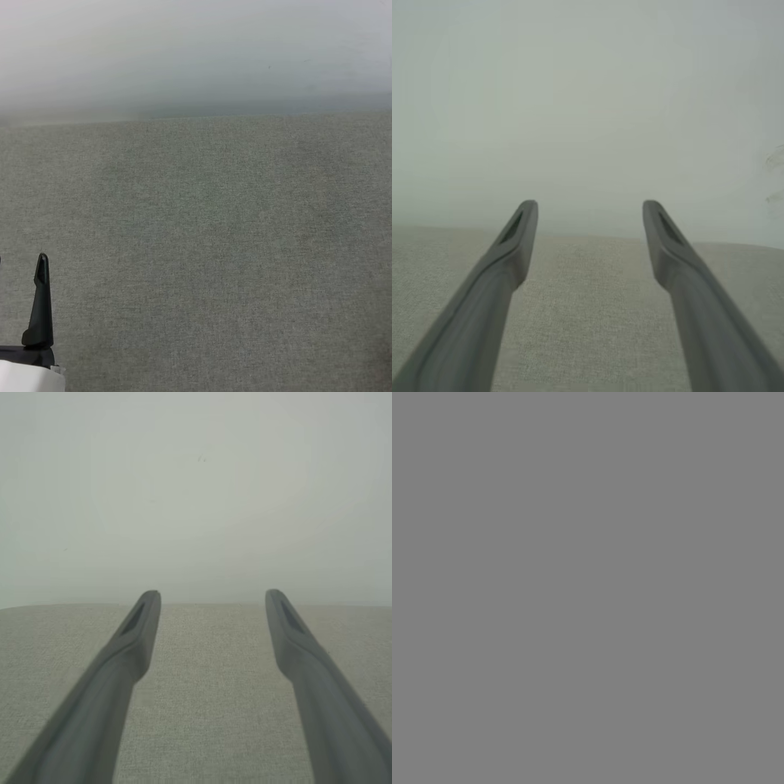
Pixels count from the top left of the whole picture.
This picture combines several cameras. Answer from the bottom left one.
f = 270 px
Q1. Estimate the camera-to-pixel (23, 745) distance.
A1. About 24.5 cm

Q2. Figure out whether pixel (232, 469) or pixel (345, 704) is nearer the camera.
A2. Pixel (345, 704)

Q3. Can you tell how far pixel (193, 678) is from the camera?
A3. About 31.1 cm

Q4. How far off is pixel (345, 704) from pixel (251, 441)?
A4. About 59.5 cm

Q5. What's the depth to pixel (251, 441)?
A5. About 54.0 cm

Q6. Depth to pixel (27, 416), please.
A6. About 53.1 cm

